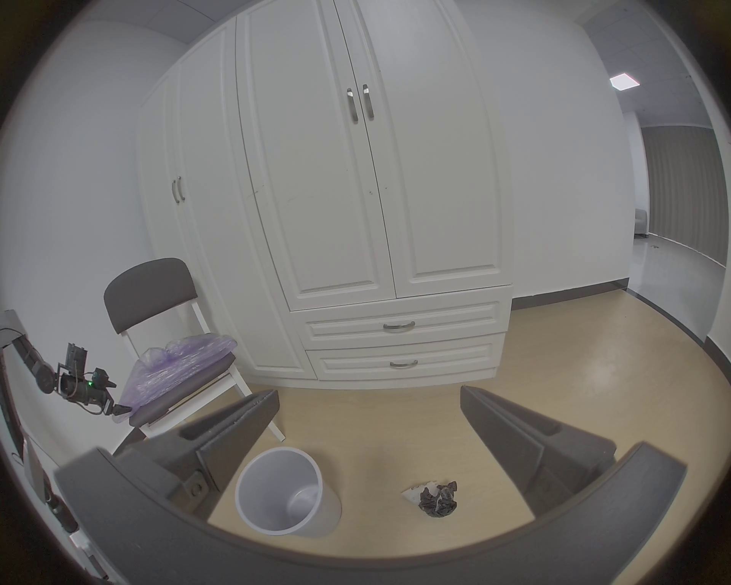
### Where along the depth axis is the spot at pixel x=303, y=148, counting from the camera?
approx. 49.3 centimeters

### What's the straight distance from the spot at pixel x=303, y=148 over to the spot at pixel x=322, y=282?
approx. 42.8 centimeters

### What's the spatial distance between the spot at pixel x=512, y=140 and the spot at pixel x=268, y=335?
approx. 162.9 centimeters

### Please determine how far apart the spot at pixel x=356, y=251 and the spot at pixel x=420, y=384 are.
approx. 61.9 centimeters

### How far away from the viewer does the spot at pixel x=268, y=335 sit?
approx. 79.7 centimeters

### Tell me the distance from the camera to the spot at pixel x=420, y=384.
approx. 79.6 centimeters

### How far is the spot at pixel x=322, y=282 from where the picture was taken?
approx. 65.9 centimeters

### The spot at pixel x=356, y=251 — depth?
approx. 60.2 centimeters

